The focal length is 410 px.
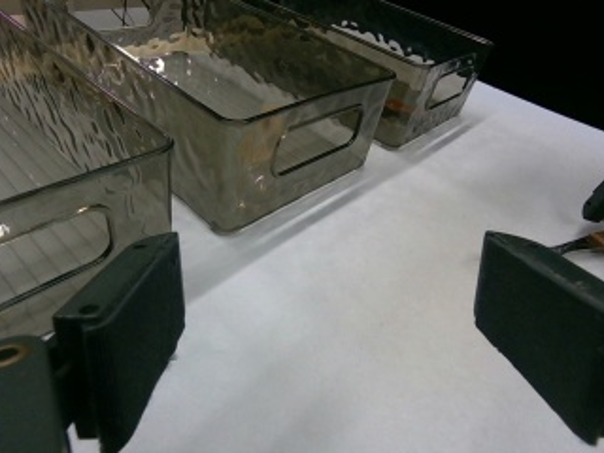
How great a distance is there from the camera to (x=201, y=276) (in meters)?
0.22

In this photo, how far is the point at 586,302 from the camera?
0.223ft

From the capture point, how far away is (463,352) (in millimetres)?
213

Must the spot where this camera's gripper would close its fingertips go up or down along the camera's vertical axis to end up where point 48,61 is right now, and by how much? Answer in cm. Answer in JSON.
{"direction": "up", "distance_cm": 10.1}

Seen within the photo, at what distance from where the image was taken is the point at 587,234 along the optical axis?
1.050 ft

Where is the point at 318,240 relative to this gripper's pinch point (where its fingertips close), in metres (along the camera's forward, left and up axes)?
(0.144, -0.002, -0.001)

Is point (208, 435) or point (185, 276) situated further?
point (185, 276)

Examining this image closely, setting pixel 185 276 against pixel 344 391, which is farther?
pixel 185 276

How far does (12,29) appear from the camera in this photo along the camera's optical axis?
0.25m

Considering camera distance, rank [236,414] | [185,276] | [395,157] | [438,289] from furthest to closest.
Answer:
[395,157] > [438,289] > [185,276] > [236,414]

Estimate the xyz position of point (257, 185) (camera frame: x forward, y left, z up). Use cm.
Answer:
(23.8, 2.6, 2.3)

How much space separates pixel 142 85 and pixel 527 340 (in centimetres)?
23.0

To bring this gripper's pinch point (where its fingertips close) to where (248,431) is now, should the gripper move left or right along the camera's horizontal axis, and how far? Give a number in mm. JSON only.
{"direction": "left", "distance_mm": 30}

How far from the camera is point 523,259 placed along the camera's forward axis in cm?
8.2

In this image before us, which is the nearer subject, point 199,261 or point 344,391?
point 344,391

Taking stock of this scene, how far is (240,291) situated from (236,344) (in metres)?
0.03

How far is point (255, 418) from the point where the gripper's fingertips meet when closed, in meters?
0.10

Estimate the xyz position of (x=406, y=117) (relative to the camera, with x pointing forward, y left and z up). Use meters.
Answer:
(0.345, -0.088, 0.091)

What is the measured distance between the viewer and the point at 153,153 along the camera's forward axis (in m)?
0.17

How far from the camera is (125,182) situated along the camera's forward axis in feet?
0.53

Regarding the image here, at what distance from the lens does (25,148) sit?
0.895 feet

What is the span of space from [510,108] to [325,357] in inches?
17.53

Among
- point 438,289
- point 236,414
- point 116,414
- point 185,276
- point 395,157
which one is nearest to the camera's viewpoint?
point 116,414

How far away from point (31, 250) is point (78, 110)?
0.08 m

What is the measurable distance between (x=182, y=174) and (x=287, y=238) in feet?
0.24

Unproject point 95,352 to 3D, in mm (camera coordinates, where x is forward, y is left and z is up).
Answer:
(63, 32, -20)

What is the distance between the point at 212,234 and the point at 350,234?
0.289ft
